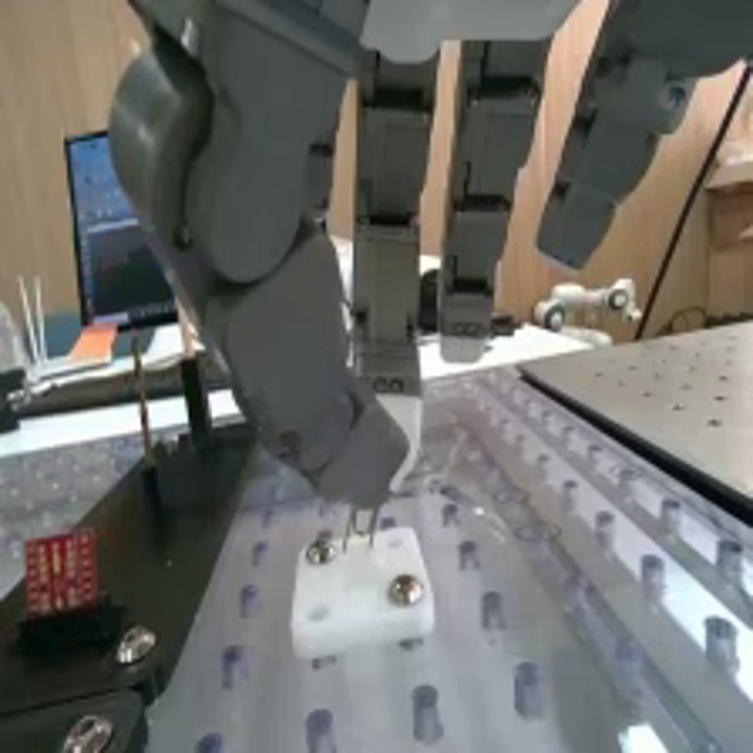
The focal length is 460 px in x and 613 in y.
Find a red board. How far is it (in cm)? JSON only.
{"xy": [62, 573], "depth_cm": 13.5}
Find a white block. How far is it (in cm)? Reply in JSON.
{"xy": [361, 610], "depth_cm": 12.7}
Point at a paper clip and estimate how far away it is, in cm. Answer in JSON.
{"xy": [361, 526], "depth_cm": 16.8}
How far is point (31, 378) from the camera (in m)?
1.08
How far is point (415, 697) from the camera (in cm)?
10.8
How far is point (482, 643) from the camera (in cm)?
12.0
